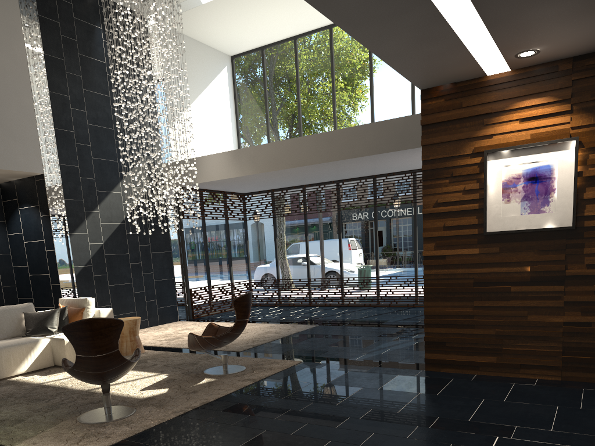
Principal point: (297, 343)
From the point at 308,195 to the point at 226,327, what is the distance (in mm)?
6371

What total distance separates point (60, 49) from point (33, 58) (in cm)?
56

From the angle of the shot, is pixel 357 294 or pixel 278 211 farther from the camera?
pixel 278 211

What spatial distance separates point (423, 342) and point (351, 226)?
497 cm

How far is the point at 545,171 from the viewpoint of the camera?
14.5ft

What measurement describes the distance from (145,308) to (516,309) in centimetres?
726

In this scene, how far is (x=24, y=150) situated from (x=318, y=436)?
7.00 m

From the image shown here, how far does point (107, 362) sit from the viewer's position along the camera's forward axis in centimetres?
413

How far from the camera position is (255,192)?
1219cm

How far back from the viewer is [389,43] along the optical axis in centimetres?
368

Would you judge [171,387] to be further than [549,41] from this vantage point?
Yes

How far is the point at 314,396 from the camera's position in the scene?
467 cm

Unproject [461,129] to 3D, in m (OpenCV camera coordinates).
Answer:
(1.55, -2.02, 4.73)

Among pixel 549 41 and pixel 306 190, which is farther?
pixel 306 190

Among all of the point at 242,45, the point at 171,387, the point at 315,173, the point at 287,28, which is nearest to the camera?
the point at 171,387

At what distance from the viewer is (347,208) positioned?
1108cm

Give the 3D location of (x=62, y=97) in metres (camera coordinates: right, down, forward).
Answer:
(-3.86, -4.05, 8.23)

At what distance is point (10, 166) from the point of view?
24.8 feet

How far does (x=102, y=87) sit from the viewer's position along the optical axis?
8878 mm

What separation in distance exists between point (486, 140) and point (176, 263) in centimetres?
735

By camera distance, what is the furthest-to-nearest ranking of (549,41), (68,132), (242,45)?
1. (242,45)
2. (68,132)
3. (549,41)

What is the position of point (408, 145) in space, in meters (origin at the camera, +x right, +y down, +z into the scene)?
(1.74, -3.12, 7.89)

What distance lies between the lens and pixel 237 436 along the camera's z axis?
378 cm
